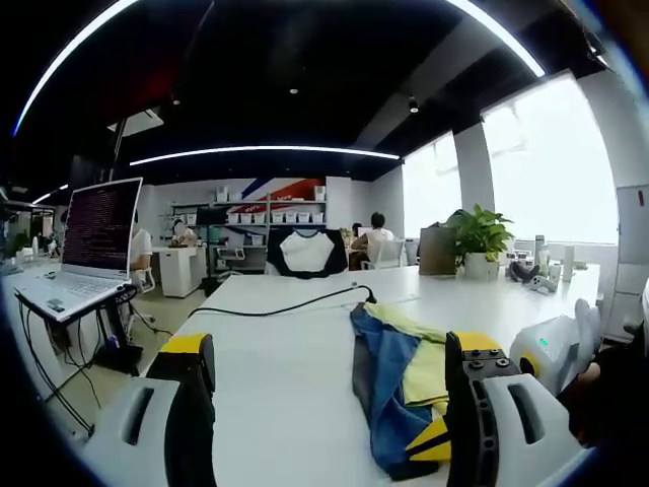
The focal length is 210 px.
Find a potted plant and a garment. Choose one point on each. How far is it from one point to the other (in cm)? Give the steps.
Potted plant: at (481, 232), depth: about 83.4 cm
Garment: at (305, 253), depth: about 125.1 cm
Difference across the image: about 87.0 cm
Depth difference = 125.1 - 83.4 = 41.7 cm
Total distance = sqrt(difference across the image^2 + depth difference^2) = sqrt(87.0^2 + 41.7^2) = 96.5 cm
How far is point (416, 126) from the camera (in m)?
3.013
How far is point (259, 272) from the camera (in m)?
4.739
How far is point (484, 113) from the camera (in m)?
1.964
